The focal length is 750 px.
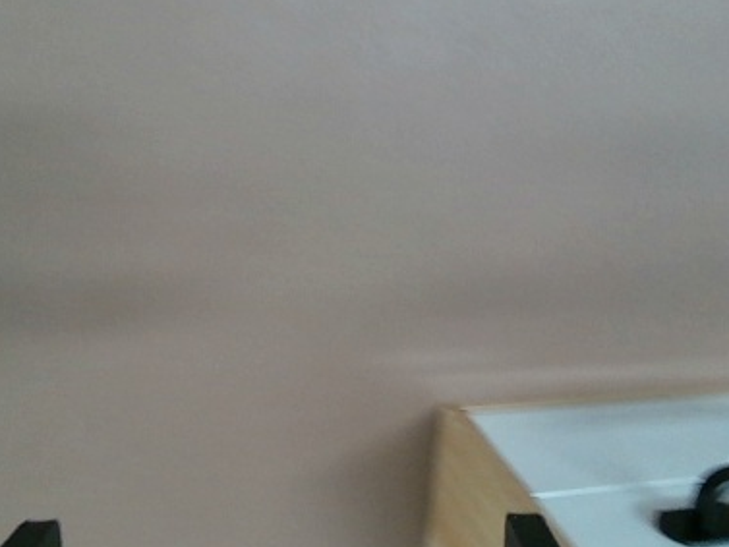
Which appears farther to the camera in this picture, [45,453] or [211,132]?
[45,453]

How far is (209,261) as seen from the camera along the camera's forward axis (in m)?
0.454

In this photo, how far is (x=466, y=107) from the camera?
46.5 cm

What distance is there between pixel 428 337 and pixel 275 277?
0.374 ft

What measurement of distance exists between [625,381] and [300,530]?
26.0 cm

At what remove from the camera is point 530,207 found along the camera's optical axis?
49.9cm

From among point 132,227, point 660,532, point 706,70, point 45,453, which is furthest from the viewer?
point 706,70

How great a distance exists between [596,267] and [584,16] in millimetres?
169

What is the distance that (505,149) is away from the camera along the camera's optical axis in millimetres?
481

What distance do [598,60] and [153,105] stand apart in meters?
0.278

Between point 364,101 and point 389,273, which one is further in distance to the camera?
point 389,273

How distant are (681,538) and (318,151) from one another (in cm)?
29.0

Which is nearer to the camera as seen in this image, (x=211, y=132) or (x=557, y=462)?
(x=211, y=132)

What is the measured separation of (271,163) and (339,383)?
156mm

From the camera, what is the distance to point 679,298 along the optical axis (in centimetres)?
55.2

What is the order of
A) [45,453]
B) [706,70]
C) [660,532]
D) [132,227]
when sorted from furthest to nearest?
[706,70]
[45,453]
[132,227]
[660,532]

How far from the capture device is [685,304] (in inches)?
21.85

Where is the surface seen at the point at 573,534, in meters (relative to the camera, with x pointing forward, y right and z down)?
(0.399, 0.109, 0.136)

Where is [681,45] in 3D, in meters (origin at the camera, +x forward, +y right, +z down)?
(0.489, 0.206, -0.149)

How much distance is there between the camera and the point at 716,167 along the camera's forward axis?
524 mm

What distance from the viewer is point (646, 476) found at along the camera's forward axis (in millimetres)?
459

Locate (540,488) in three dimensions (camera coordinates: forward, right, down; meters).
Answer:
(0.440, 0.101, 0.123)

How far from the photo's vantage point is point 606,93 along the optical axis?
48.7 centimetres
